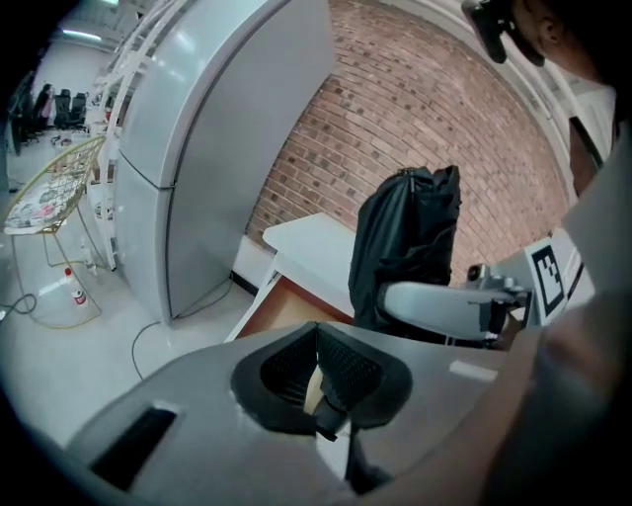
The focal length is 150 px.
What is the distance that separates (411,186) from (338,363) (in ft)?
0.43

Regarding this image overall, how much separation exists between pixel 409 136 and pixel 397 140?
73 millimetres

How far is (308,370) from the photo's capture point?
0.09m

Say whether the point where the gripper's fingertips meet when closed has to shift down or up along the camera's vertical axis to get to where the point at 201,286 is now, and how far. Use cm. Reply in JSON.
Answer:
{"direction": "down", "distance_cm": 13.8}

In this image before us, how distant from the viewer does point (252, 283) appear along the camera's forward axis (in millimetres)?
977

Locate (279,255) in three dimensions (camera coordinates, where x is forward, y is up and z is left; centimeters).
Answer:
(30.3, -0.9, 7.4)

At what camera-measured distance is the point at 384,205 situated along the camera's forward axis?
10.5 centimetres

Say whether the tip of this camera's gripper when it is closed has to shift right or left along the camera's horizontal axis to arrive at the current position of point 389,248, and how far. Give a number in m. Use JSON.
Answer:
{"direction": "right", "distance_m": 0.046}

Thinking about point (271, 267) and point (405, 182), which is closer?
point (405, 182)

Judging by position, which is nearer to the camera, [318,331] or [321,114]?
[318,331]

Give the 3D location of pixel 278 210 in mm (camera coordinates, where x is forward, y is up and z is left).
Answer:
(834, 237, 211)

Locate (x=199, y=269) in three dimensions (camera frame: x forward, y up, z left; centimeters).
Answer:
(60.8, -8.7, 55.0)

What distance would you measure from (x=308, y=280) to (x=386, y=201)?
235 mm

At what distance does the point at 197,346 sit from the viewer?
1.804 ft

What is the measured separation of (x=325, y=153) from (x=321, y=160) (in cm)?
4.2

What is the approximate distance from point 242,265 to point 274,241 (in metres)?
0.83

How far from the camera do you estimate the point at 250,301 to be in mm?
949

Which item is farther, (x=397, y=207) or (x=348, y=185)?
(x=348, y=185)

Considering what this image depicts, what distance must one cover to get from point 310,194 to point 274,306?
0.60m

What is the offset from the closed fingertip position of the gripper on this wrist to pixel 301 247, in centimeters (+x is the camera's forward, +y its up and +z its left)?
(16.5, 6.0, 3.4)

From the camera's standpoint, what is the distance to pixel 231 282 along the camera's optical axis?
0.98 m

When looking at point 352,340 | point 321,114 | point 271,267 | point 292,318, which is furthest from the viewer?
point 321,114

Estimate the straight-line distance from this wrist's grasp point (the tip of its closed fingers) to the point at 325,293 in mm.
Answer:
200

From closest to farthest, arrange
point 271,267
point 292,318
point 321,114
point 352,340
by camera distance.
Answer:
point 352,340 < point 271,267 < point 292,318 < point 321,114

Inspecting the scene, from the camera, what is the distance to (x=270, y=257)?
0.91m

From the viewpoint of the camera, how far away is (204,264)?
2.080 ft

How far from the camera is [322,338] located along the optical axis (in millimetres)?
95
